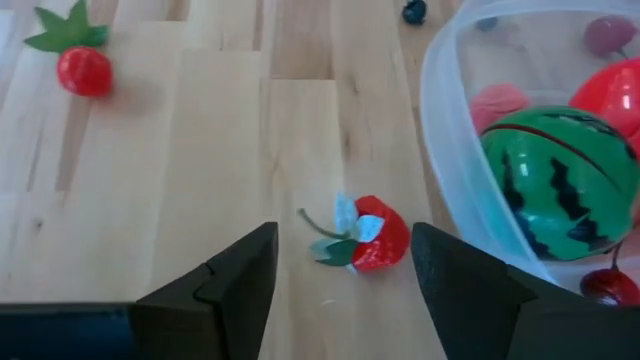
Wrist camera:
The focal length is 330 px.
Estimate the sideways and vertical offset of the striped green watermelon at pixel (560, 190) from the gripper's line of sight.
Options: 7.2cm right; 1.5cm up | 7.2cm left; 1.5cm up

7.2cm right; 1.5cm up

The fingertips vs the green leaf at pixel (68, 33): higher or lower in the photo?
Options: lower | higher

lower

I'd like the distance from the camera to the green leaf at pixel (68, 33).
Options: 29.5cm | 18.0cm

18.0cm

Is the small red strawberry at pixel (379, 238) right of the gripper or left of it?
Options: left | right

right

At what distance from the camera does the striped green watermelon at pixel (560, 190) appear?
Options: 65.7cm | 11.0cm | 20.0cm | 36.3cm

11.0cm

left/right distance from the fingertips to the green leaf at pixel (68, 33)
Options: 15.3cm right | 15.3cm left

15.3cm left

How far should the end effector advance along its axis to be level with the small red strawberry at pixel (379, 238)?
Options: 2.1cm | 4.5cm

2.1cm

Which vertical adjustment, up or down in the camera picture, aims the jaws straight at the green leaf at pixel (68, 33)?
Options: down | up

up

